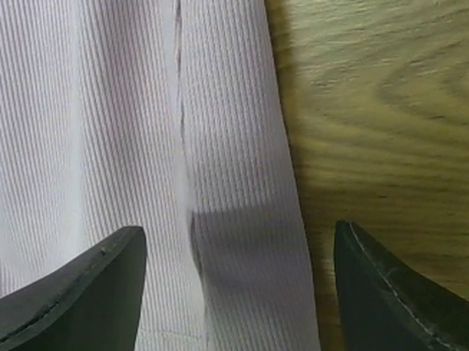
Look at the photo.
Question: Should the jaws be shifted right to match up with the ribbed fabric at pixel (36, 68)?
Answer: nope

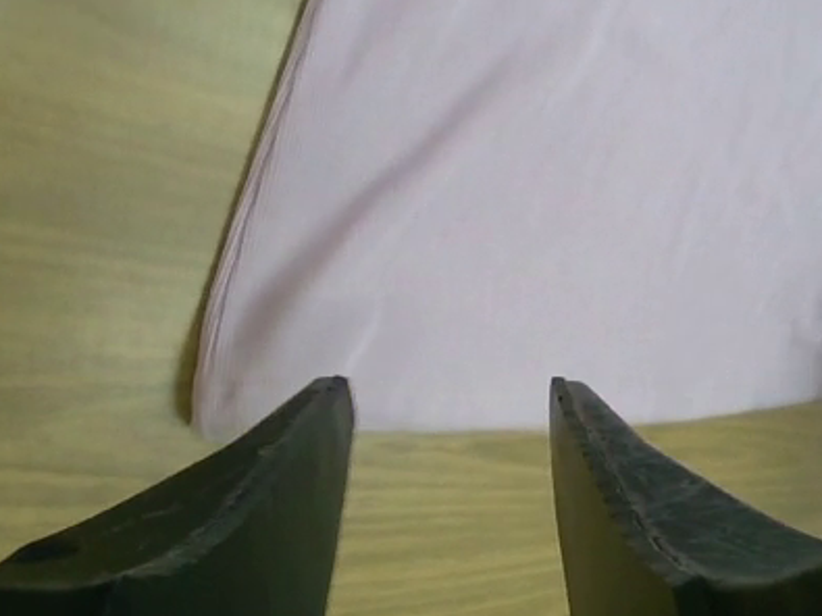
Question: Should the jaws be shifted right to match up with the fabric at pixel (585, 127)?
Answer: yep

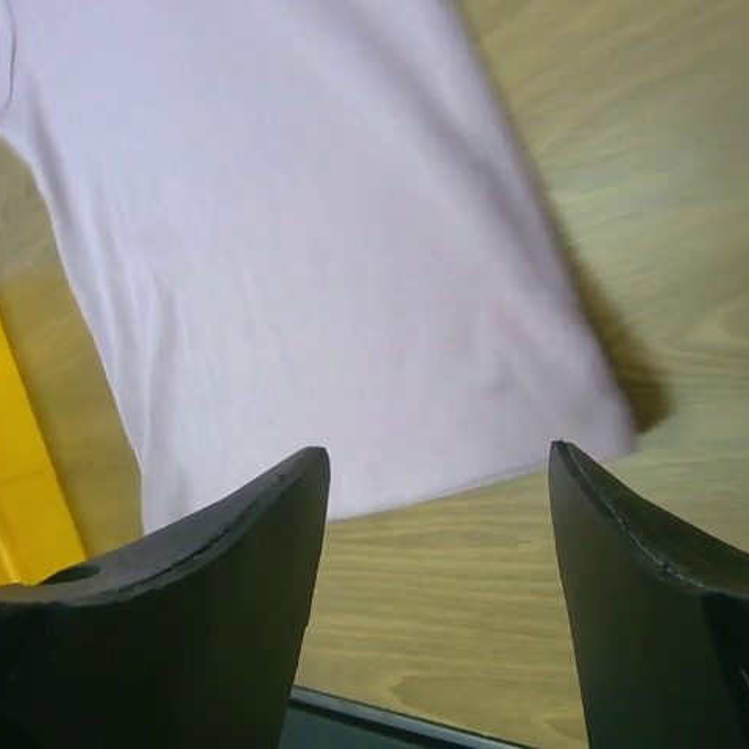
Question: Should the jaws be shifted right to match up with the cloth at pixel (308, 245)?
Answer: nope

